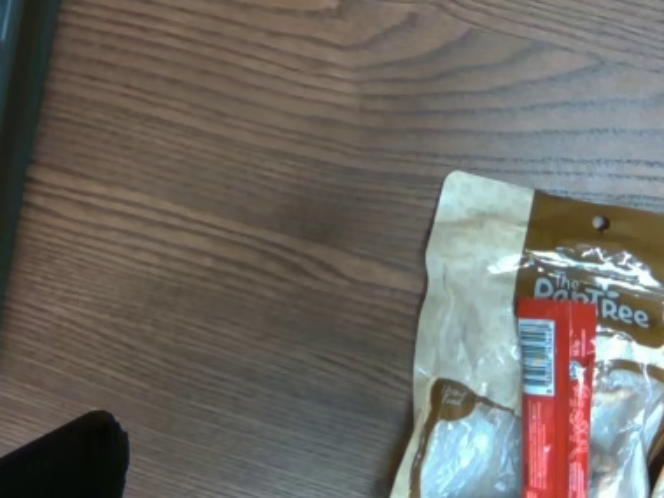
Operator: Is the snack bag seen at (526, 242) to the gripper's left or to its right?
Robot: right
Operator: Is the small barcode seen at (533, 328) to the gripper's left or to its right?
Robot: right
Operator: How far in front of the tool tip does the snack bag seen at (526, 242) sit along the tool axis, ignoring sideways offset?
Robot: 16.8 centimeters
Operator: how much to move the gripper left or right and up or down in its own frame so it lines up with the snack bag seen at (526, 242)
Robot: right 5.1 centimeters and down 4.4 centimeters
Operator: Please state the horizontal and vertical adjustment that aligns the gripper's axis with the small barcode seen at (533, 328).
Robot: right 5.2 centimeters and down 7.1 centimeters
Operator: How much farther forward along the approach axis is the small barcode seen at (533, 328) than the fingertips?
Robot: 13.7 centimeters
